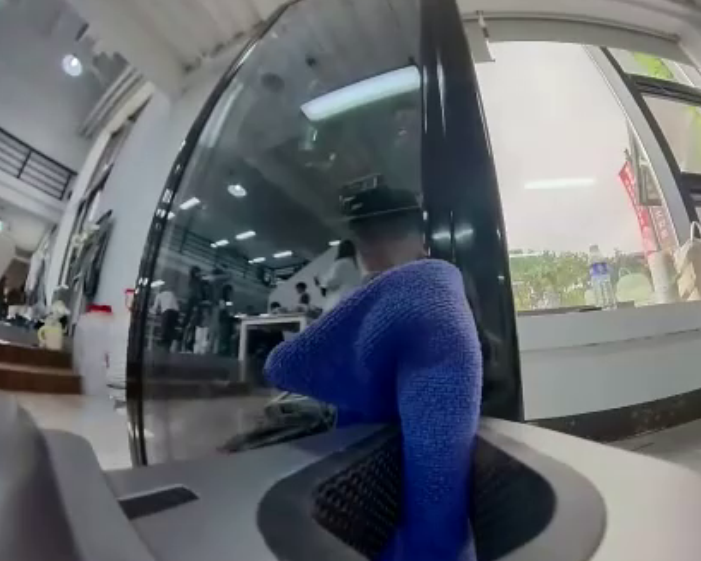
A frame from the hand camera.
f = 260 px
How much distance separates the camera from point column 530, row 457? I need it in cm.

5.3

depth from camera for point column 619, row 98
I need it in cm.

83.0

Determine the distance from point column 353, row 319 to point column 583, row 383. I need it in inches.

30.6

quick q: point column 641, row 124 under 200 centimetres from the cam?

yes

